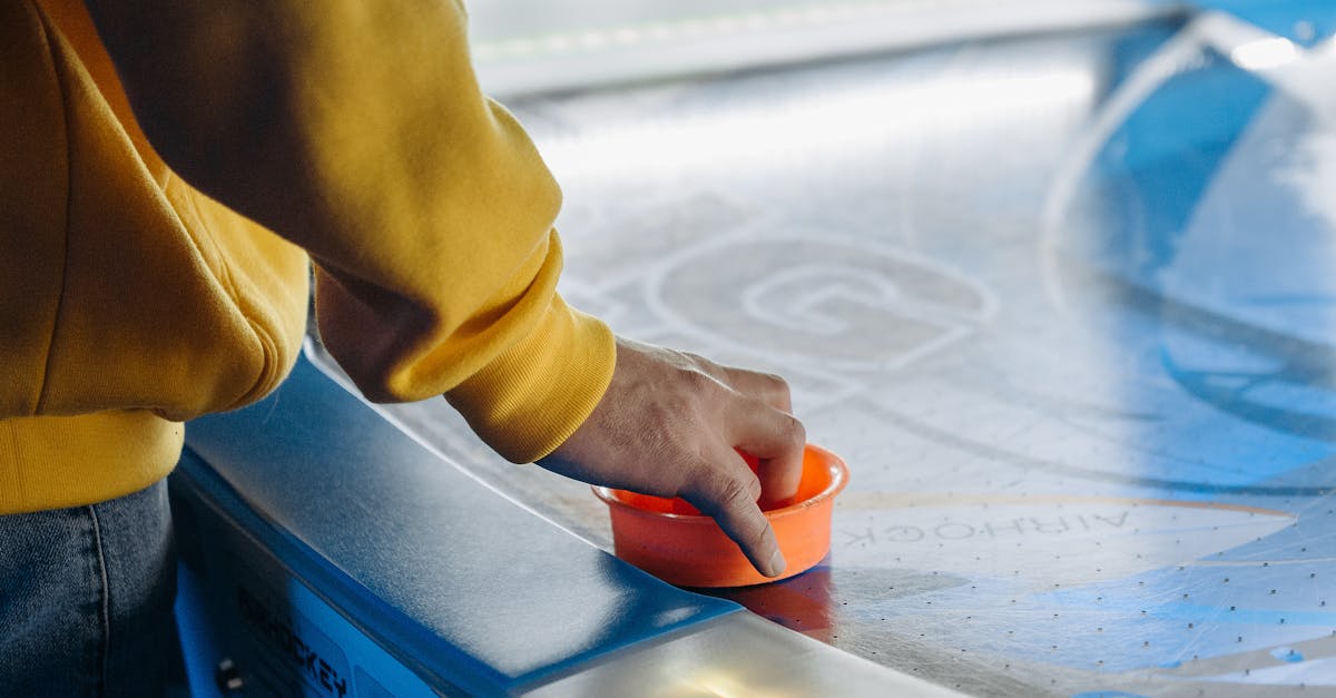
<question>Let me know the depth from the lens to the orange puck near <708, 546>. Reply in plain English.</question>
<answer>The depth is 0.932 meters.</answer>
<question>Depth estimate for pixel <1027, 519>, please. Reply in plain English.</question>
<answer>Maybe 1.037 meters.</answer>
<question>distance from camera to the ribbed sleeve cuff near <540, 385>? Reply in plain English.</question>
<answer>It's roughly 0.840 meters from the lens.</answer>
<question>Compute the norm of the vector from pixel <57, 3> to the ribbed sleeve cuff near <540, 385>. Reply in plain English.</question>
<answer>0.245 meters</answer>
